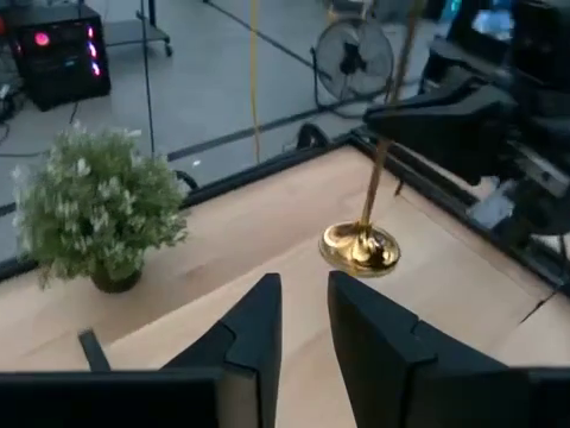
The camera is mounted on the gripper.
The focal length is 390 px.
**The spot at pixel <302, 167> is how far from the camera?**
77.5 centimetres

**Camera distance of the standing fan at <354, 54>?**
263.8 centimetres

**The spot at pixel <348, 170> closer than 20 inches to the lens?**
No

